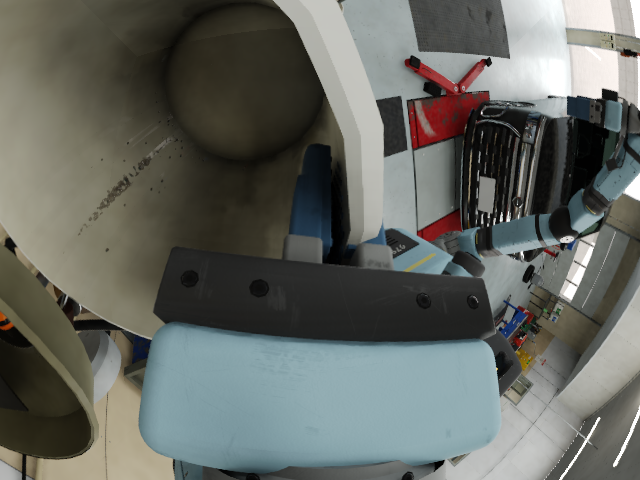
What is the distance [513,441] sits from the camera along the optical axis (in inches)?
194.72

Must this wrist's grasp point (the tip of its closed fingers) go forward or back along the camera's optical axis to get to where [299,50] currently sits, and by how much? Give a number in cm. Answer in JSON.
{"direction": "forward", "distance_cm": 9.7}

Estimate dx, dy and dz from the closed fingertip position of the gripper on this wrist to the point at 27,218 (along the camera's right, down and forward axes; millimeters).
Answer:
(-213, 15, -17)

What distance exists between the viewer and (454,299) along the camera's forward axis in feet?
0.23

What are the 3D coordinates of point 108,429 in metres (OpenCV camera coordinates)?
(-1.055, 0.946, 0.817)

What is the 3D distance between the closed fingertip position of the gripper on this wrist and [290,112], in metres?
0.18

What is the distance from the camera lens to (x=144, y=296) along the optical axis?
17.7 centimetres

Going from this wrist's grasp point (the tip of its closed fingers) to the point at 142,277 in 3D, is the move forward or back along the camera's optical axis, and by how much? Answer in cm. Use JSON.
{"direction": "forward", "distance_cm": 5.7}

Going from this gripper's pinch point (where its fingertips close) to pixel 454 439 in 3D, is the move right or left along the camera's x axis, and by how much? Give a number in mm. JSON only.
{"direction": "right", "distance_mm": 28}

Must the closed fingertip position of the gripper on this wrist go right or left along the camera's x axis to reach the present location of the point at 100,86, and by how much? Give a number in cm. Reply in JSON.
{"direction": "left", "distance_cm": 19.0}

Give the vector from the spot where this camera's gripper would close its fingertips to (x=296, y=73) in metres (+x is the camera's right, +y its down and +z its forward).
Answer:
(-0.028, -0.141, 0.114)

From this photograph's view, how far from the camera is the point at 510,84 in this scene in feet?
9.45

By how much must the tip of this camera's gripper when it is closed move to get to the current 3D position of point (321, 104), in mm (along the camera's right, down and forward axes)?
(-3, -115, 137)

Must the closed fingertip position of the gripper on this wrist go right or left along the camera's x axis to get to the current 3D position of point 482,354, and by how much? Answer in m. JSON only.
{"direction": "right", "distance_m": 0.041}

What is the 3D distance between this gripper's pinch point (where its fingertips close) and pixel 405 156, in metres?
2.66

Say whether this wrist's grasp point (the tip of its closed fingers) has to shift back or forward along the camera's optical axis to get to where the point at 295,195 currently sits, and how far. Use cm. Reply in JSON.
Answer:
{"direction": "back", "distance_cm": 3.7}

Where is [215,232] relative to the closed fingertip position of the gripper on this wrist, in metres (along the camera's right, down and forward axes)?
(-0.099, 0.023, 0.105)

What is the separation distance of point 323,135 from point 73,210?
216mm

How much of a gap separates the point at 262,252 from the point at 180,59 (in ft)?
0.78
